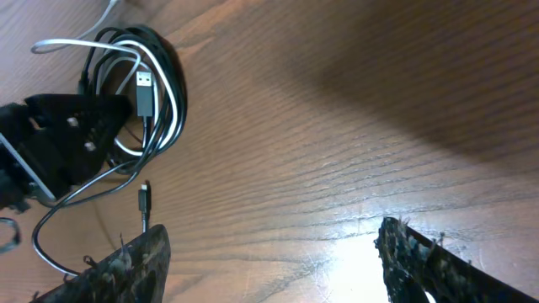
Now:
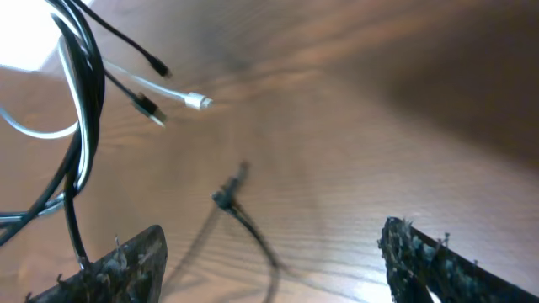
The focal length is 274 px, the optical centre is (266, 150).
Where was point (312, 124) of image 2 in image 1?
[214, 95]
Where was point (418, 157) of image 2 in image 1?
[314, 107]
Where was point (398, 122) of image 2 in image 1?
[291, 76]
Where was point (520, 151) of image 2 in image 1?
[395, 81]
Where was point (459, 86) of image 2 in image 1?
[336, 28]
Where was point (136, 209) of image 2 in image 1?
[62, 228]
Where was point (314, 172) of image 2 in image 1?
[225, 144]
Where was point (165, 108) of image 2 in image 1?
hidden
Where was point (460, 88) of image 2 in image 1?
[337, 30]
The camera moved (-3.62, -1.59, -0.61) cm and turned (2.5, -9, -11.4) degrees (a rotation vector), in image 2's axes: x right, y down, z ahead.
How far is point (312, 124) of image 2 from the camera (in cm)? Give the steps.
Same point in image 1: (214, 95)
Lens distortion: small
Without the rotation = (214, 95) rotated by (-2.5, 9, 11.4) degrees = (268, 103)
Shift in x = 268 − 312 = -44 px
Pixels from centre = 268 − 266 = 2 px
Depth = (focal length × move right − pixels from centre × move ahead) ÷ shift = (274 × (-3.62) − 2 × (-0.61)) ÷ (-44) = (-991.88 − (-1.22)) ÷ (-44) = -990.66 ÷ (-44) = 22.5 cm
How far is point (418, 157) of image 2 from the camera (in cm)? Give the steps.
Same point in image 1: (314, 107)
Lens distortion: small
Without the rotation = (314, 107) rotated by (-2.5, 9, 11.4) degrees = (366, 133)
Shift in x = 366 − 418 = -52 px
Pixels from centre = 366 − 266 = 100 px
Depth = (focal length × move right − pixels from centre × move ahead) ÷ shift = (274 × (-3.62) − 100 × (-0.61)) ÷ (-52) = (-991.88 − (-61)) ÷ (-52) = -930.88 ÷ (-52) = 17.9 cm
